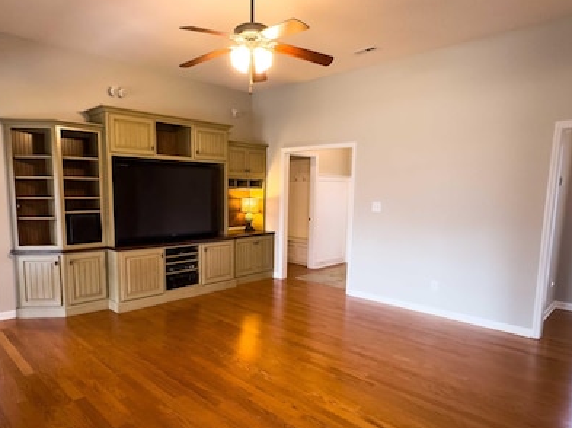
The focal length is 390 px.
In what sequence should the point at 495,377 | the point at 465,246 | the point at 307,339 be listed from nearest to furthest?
the point at 495,377 < the point at 307,339 < the point at 465,246

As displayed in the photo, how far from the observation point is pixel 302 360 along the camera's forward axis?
10.7ft

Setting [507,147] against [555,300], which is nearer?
[507,147]

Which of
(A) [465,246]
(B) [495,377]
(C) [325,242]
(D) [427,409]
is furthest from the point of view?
(C) [325,242]

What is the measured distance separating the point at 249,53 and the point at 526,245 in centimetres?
323

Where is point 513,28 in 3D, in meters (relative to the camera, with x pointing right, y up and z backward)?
(2.09, 1.71, -4.04)

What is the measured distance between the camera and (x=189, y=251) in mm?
5075

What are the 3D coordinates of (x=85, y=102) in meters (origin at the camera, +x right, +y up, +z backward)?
(-2.39, 1.30, -4.51)

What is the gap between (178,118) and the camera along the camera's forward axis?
4.91 metres

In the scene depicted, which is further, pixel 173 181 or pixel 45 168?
pixel 173 181

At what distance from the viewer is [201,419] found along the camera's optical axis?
2.33 metres

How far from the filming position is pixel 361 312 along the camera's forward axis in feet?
15.3

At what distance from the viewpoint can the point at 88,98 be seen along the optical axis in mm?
4537

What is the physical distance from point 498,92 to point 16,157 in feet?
16.4

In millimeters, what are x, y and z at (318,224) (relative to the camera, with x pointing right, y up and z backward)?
(533, -230, -7221)

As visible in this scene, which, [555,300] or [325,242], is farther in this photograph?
[325,242]

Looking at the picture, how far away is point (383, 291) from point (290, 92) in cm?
317

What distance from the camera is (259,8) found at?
3.45 m

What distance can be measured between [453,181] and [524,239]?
2.98ft

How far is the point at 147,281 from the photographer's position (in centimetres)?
455

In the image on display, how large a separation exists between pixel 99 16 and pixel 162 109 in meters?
1.80

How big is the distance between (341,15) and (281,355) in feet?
9.93

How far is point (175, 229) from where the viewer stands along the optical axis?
5.06m
